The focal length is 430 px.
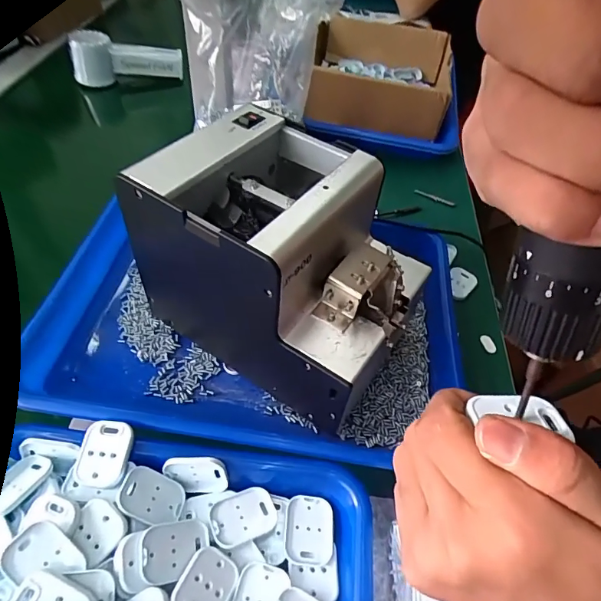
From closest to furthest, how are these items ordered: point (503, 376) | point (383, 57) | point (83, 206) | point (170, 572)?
point (170, 572) < point (503, 376) < point (383, 57) < point (83, 206)

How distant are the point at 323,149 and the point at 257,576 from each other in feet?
0.899

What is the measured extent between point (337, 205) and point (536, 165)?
0.160 metres

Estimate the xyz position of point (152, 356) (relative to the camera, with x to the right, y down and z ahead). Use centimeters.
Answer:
(-11.8, 4.5, 34.3)

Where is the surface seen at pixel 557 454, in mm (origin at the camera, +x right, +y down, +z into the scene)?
(92, 55, 154)

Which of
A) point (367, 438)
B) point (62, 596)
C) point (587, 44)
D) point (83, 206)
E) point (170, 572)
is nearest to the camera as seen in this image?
point (587, 44)

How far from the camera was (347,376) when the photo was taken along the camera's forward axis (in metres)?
0.258

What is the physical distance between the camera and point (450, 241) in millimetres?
437

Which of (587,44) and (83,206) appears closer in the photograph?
(587,44)

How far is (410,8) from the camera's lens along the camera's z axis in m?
0.939

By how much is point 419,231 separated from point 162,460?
307 millimetres

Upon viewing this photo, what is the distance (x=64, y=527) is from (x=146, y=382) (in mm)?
113

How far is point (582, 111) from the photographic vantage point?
3.92 inches

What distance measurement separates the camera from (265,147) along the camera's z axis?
303 millimetres

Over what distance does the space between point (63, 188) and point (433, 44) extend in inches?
27.88

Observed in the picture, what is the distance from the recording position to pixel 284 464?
282 millimetres

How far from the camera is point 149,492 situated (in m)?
0.266

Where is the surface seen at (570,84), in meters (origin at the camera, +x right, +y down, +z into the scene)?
(0.061, -0.048, 0.097)

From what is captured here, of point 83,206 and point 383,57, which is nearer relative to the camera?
point 383,57

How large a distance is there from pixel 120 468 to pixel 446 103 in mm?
519

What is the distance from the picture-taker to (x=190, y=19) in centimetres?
40.8

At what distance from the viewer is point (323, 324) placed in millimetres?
280

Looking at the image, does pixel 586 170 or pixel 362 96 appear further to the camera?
pixel 362 96
